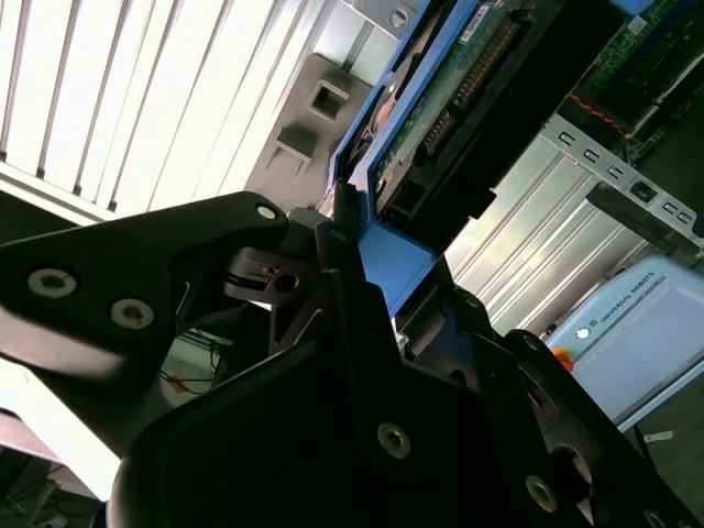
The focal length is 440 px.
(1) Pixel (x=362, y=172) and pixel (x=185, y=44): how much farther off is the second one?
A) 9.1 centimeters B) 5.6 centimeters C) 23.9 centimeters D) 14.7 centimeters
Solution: C) 23.9 centimeters
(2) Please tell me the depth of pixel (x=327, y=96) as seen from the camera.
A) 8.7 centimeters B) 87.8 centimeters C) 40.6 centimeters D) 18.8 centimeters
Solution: C) 40.6 centimeters
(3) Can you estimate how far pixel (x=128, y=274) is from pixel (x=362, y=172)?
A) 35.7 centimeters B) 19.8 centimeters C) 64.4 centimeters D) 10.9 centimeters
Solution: D) 10.9 centimeters
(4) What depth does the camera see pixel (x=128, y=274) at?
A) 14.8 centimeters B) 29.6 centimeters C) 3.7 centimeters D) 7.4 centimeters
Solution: D) 7.4 centimeters
